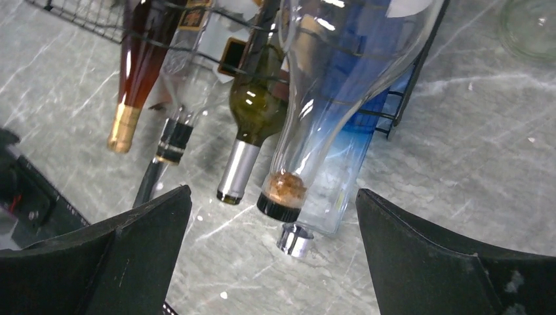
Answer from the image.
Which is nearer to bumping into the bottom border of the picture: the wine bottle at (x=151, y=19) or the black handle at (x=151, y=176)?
The black handle
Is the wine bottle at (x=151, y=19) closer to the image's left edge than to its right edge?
Yes
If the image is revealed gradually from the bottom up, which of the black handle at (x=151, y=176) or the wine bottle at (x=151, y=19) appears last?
The wine bottle
